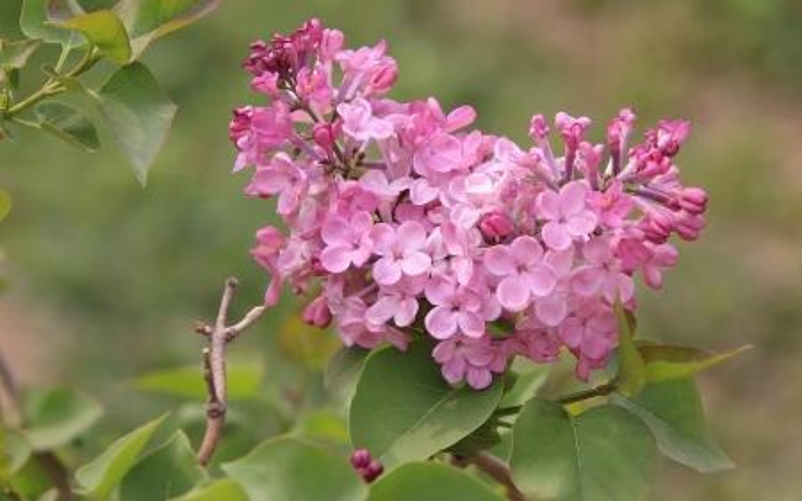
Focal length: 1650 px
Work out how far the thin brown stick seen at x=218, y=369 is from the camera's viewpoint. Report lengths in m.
0.441 meters
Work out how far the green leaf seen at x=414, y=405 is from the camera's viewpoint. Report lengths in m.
0.404 meters
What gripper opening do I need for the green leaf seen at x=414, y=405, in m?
0.036 meters
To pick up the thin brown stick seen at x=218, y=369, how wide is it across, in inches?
0.2 inches
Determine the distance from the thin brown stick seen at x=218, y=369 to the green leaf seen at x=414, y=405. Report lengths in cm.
6.5 centimeters
